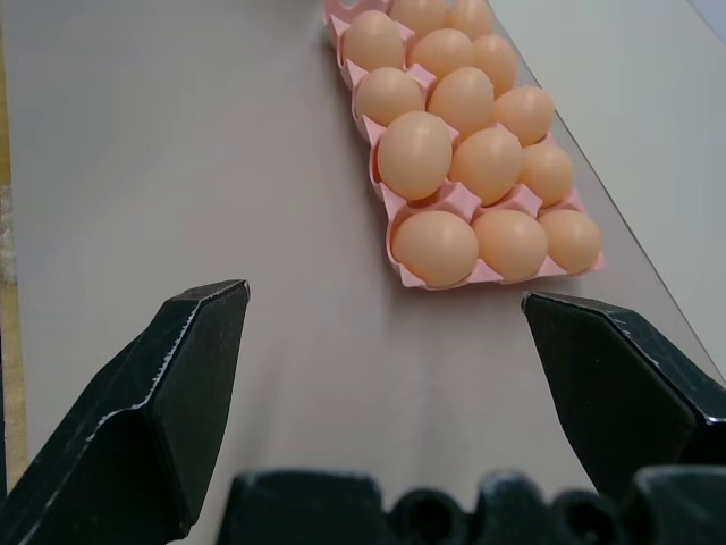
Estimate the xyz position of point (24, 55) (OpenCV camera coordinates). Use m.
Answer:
(-0.181, -0.117, 0.240)

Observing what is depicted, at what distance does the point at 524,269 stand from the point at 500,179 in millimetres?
54

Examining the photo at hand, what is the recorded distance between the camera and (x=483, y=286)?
26.2cm

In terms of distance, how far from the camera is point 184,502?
65mm

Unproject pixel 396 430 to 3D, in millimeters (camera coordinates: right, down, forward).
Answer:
(17, 73, 203)

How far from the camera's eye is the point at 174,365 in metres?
0.062

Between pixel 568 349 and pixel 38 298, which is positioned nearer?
pixel 568 349

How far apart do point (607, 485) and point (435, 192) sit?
187mm

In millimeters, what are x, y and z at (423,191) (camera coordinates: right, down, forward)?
(33, -41, 230)

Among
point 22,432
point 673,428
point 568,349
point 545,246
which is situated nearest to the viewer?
point 673,428

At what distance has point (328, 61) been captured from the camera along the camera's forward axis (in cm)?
31.8

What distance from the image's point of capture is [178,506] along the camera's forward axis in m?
0.065

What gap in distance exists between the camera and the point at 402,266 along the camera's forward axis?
220mm

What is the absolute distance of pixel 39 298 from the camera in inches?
7.35

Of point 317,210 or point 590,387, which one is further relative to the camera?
point 317,210

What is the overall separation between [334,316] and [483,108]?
156mm

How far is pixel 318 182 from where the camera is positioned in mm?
263

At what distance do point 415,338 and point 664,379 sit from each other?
17.0 cm

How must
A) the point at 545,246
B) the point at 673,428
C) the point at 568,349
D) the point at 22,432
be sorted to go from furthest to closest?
the point at 545,246 → the point at 22,432 → the point at 568,349 → the point at 673,428

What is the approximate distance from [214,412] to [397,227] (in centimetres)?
16.6

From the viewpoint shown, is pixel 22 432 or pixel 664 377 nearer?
pixel 664 377

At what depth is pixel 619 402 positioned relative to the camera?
0.231 ft

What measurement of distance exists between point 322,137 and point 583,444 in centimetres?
24.0
